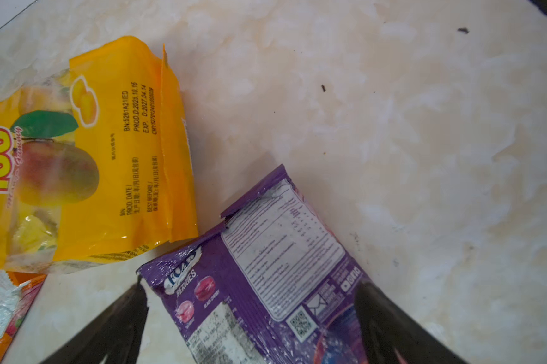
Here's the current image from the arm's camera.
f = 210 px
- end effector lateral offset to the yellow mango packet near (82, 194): Left by 10 centimetres.
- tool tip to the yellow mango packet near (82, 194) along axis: 5 centimetres.
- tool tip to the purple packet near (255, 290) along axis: 2 centimetres.
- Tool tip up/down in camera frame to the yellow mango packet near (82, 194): Up.
